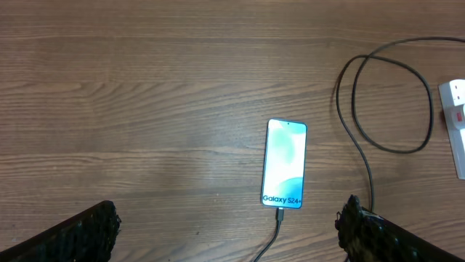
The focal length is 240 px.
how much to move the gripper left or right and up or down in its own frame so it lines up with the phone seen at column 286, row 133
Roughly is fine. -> Right 10 cm; down 13 cm
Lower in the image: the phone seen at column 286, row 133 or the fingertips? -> The fingertips
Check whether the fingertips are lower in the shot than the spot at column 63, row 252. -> No
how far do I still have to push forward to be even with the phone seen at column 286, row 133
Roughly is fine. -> Approximately 32 cm
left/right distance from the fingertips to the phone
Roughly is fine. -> Right 10 cm
